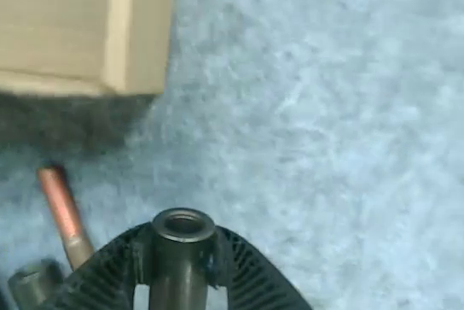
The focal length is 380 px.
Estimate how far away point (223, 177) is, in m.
0.14
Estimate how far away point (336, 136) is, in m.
0.13
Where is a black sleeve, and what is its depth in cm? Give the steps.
Pixel: (176, 290)
Edges: (147, 272), (215, 272)
Apparent span = 215 - 147 = 68 px
Real span ≈ 2.0 cm
Distance from the camera = focal length × real span / apparent span = 380 × 2.0 / 68 = 11.2 cm
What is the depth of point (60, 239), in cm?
15.0
